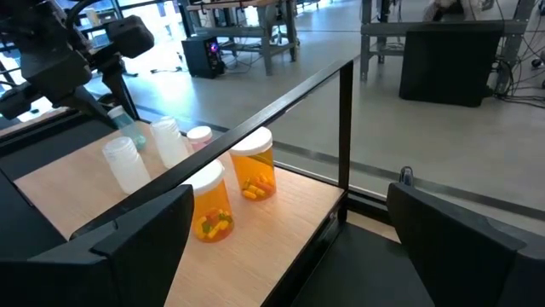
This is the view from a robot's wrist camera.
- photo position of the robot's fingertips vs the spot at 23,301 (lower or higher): higher
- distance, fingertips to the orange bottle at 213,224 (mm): 158
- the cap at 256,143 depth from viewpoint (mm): 259
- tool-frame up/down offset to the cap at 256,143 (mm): down by 26
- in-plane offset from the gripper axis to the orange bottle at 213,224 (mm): left by 62 and down by 90
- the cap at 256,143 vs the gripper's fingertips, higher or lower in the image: higher
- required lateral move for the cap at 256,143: left
